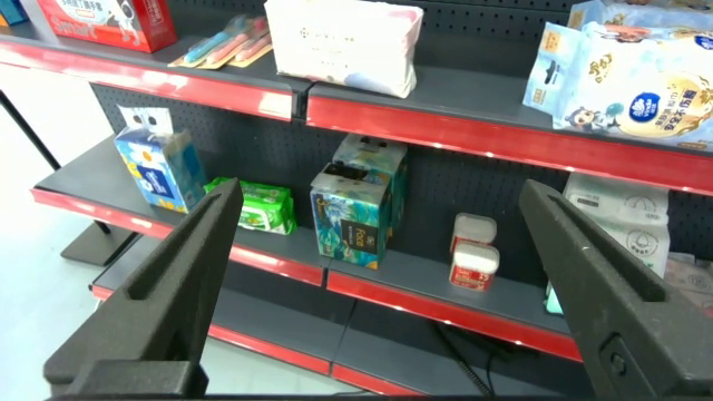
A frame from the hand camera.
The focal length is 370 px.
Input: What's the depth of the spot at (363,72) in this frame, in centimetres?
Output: 47.4
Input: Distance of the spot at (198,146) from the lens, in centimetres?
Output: 92.5
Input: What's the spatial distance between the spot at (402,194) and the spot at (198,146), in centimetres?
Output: 52.9
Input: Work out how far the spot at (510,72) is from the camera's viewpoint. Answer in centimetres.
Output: 54.3
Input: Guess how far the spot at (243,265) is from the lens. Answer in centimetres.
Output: 111.9
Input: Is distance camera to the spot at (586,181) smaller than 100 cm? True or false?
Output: true
